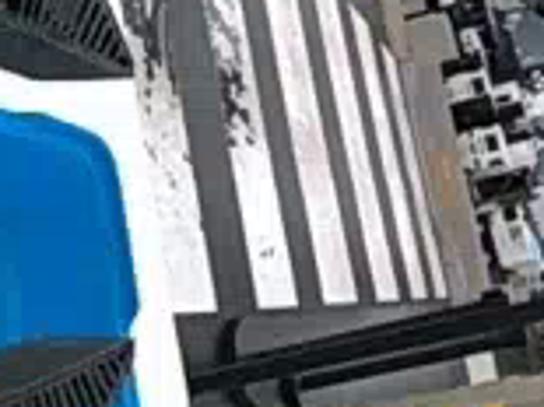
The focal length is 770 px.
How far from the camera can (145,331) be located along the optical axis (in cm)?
65.3

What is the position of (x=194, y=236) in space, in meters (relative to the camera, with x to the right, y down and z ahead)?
(-0.233, 0.106, 2.477)

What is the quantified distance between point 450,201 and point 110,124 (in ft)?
24.01

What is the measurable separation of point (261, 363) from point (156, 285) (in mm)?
1119

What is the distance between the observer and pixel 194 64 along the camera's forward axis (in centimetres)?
279.5

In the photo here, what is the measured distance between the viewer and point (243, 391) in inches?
98.98

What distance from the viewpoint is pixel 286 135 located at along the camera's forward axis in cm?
350.8

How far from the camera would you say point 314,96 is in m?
4.11

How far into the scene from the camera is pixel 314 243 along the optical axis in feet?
11.61

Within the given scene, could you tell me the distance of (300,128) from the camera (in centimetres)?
375.3

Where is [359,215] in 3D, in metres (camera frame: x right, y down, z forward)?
(0.522, 0.072, 4.426)

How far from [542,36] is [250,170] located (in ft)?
22.12

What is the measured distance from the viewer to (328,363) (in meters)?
1.70

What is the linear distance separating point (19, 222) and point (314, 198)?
318.4 centimetres

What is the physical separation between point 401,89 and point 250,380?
5506 mm

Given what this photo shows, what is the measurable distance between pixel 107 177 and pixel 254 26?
306.9 centimetres

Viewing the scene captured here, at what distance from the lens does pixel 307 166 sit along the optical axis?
3.69 metres

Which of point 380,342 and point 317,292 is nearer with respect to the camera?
point 380,342

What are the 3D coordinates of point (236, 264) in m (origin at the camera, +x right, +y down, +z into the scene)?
(-0.111, 0.214, 2.707)
